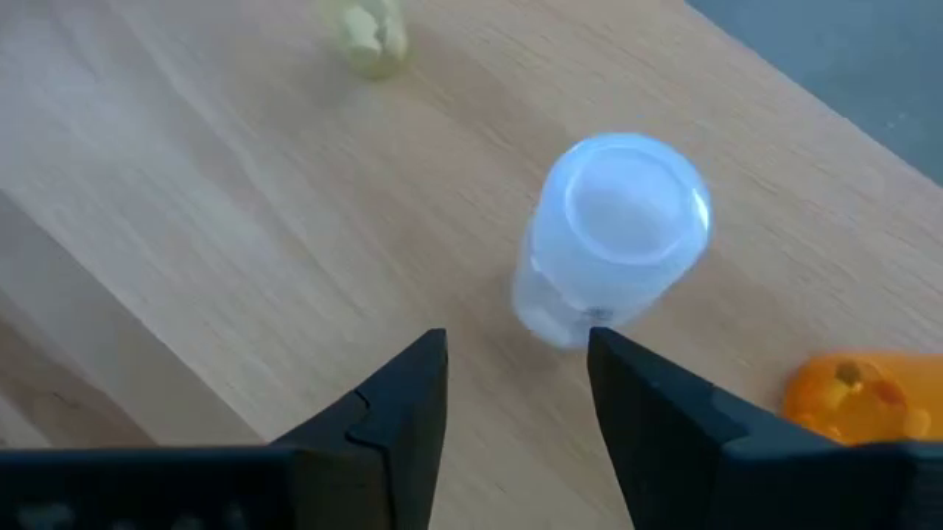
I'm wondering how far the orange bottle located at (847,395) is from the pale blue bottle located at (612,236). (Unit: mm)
96

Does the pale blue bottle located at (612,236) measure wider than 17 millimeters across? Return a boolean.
true

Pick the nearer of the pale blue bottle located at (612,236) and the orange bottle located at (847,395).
pale blue bottle

